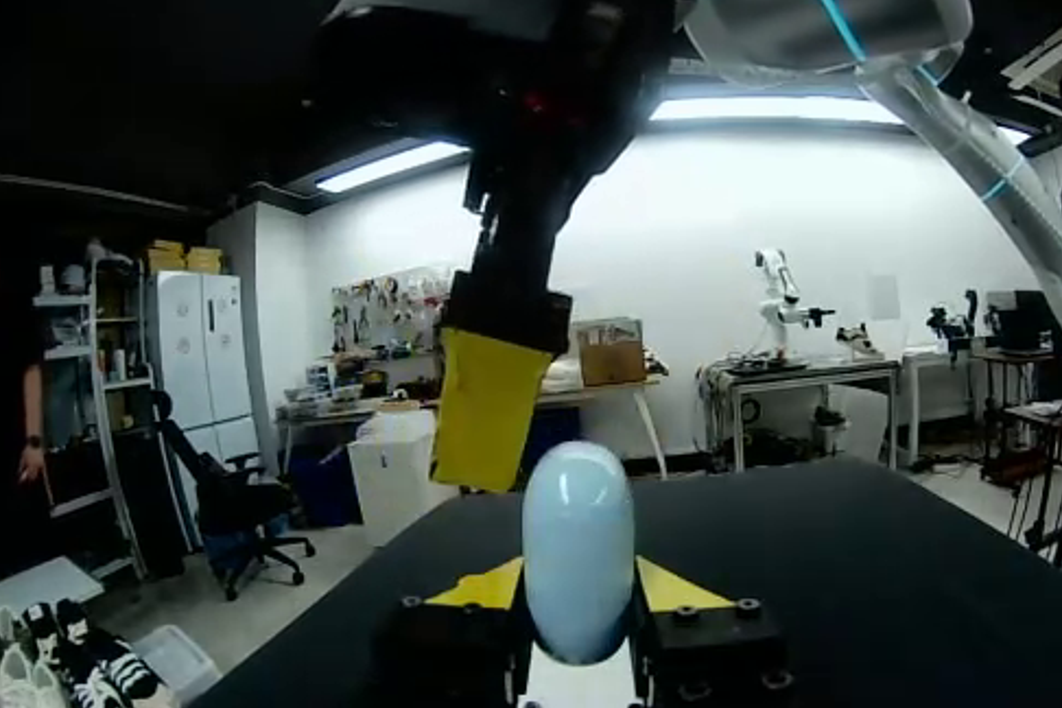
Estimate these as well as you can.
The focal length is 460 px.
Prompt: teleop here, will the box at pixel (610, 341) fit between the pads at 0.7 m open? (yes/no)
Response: yes

